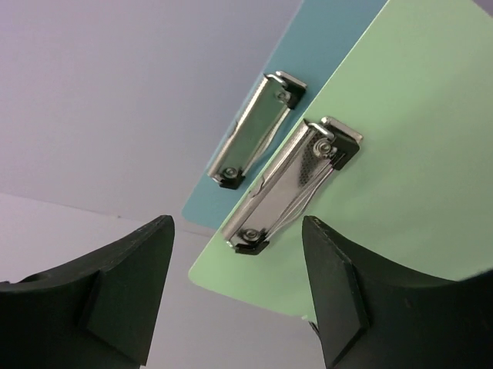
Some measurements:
Prompt: The surface at x=107, y=345 from the blue clipboard at x=323, y=38, distance? Roughly is fine.
Response: 166 millimeters.

Prompt: Is the surface at x=347, y=87 or the blue clipboard at x=323, y=38 the nearer one?
Response: The surface at x=347, y=87.

Prompt: Let me know the depth of the green clipboard at x=400, y=146. Roughly is fine.
Response: 142 millimeters.

